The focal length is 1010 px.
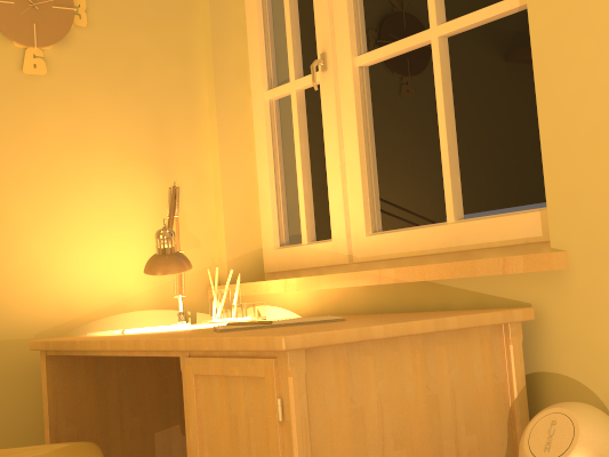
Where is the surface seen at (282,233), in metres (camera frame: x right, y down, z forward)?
(-0.07, 0.02, 3.49)

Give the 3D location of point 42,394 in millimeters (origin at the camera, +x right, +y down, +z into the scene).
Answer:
(-760, 483, 3039)

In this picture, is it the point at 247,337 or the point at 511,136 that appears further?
the point at 511,136

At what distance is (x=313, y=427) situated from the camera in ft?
6.47

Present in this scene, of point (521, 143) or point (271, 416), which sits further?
point (521, 143)

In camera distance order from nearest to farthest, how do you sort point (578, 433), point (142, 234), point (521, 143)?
point (578, 433), point (521, 143), point (142, 234)

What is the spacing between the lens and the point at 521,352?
7.46 feet

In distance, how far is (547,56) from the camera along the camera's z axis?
7.40ft

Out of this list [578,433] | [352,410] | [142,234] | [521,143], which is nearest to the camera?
[578,433]

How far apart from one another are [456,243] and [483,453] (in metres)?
0.68

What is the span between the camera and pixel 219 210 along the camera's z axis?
11.6ft

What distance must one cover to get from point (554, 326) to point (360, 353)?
503 mm

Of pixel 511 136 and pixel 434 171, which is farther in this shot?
pixel 434 171

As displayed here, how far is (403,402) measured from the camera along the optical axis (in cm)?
210

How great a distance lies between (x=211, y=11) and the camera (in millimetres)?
3563

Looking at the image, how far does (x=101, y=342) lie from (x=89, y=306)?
0.69m

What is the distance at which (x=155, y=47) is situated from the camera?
3.49 meters

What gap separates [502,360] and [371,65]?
3.73 ft

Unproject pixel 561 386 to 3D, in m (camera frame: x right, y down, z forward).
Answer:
(0.58, 0.36, 2.26)

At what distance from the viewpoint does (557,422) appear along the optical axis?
1953mm

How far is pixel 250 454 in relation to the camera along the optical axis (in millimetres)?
2056

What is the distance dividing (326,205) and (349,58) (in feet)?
1.59

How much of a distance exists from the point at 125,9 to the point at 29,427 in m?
1.39
